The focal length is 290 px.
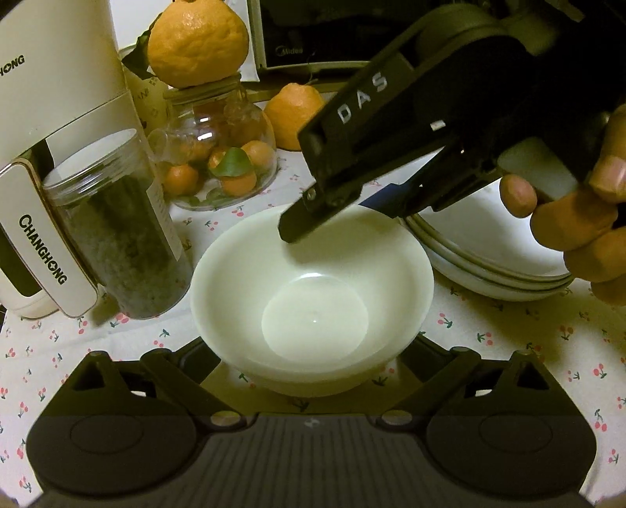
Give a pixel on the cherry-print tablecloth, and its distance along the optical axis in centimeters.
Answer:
(509, 336), 15.8 centimeters

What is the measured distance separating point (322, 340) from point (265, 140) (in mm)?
240

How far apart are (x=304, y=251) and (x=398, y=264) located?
56 millimetres

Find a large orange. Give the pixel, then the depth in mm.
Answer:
(198, 43), 166 mm

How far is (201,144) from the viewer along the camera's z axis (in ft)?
0.818

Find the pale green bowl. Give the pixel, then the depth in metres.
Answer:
(313,297), 0.168 metres

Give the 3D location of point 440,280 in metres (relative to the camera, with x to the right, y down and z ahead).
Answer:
(0.094, 0.010, 0.199)

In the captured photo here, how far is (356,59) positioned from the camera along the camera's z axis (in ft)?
1.172

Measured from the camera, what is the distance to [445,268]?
16.8cm

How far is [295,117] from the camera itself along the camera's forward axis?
0.337m

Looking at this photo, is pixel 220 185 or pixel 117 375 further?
pixel 220 185

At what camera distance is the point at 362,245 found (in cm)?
15.9

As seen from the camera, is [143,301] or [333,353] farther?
[143,301]

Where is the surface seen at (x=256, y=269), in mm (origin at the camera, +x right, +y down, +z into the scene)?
(-31, 2, 162)

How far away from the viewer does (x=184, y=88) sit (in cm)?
20.9

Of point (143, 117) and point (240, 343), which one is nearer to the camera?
point (240, 343)

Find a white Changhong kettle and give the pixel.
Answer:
(59, 117)

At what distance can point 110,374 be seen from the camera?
68 millimetres

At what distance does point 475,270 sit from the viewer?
151 mm

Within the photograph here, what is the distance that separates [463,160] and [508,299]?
0.302 ft

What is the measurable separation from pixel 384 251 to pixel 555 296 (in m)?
0.166
